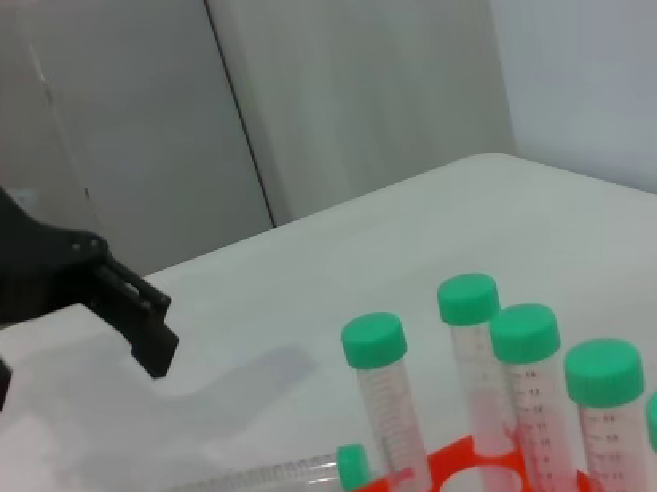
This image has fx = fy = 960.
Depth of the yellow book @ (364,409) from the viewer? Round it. I'd need a view that shows the yellow book, and this one doesn't.
Is the distance from the camera to the test tube @ (260,481) greater than the distance to the surface at (302,144)? Reply YES or NO. NO
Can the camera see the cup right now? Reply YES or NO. NO
